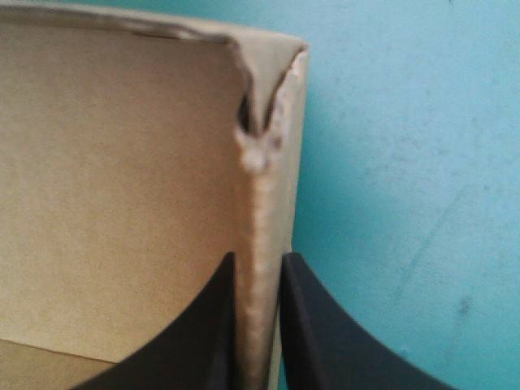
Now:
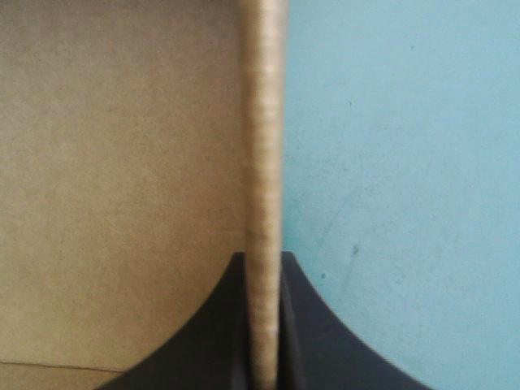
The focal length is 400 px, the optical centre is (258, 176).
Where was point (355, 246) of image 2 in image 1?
[464, 299]
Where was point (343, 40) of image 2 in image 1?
out of view
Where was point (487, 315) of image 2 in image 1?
out of view
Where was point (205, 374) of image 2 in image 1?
on the gripper
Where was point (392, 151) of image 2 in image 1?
out of view
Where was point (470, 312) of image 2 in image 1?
out of view
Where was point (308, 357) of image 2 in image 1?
on the gripper
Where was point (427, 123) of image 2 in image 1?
out of view
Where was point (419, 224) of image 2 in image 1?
out of view
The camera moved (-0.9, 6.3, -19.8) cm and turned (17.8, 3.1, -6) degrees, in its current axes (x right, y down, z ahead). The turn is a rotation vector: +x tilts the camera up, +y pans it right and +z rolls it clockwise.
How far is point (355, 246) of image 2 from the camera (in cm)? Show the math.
Same point in image 1: (464, 299)
Lens distortion: small
With the camera's turn undone = (464, 299) rotated by (-17.8, -3.1, 6) degrees = (447, 473)
Parallax in y = 473 − 246 = 227 px
Pixels from centre = 473 − 176 = 297 px
Depth = (focal length × move down − pixels from centre × move ahead) / parallax = (400 × 6.3 − 297 × (-19.8)) / 227 = (2520 − (-5880.6)) / 227 = 8400.6 / 227 = 37.0 cm
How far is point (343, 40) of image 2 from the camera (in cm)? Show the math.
Same point in image 1: out of view, so can't triangulate
Depth ≈ 41.6 cm
